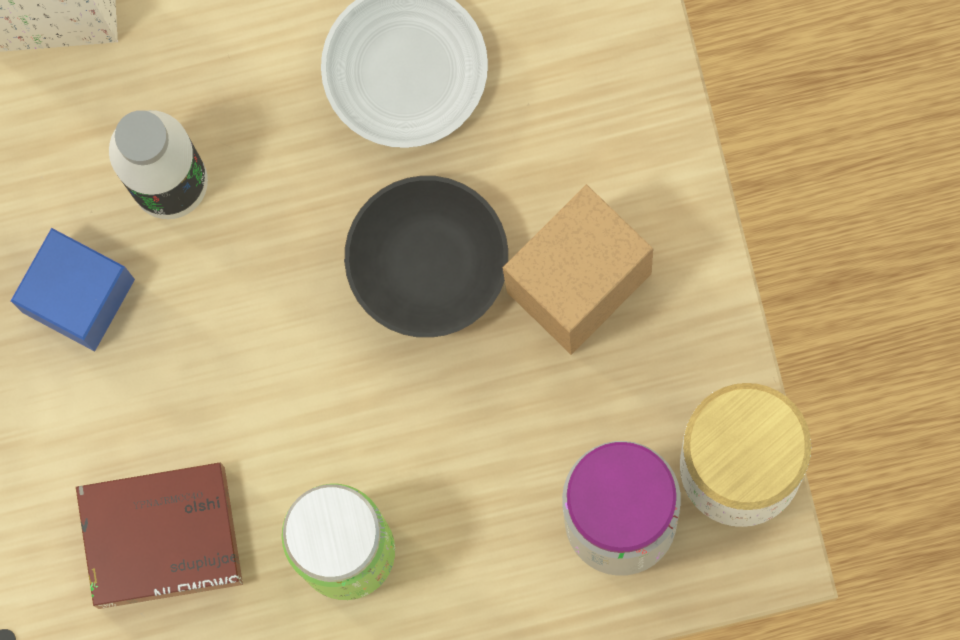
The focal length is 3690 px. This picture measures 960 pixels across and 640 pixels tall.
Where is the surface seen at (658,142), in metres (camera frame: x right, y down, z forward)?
(0.110, -0.109, 2.270)

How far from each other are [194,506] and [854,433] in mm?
938

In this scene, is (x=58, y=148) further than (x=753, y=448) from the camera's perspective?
Yes

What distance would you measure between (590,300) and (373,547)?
196 millimetres

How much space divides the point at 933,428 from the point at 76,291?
1019mm

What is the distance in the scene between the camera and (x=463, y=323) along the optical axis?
2226 millimetres

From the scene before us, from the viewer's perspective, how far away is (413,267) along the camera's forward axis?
7.412 feet

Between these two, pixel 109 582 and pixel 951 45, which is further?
pixel 951 45

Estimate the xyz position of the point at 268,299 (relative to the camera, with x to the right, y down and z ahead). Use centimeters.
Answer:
(-13.0, -1.3, 226.3)

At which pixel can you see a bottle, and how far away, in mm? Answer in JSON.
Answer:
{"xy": [158, 164], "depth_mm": 2157}

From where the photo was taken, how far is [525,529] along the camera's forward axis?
2237 millimetres

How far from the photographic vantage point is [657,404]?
2245mm

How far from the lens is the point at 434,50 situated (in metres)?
2.279

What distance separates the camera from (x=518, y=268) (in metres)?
2.165

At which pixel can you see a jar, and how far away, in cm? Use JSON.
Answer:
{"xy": [621, 507], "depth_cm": 209.2}

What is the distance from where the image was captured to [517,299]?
2.241 m

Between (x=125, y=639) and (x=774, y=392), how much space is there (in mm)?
426

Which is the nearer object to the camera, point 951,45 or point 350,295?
point 350,295

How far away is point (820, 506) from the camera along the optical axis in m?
3.017
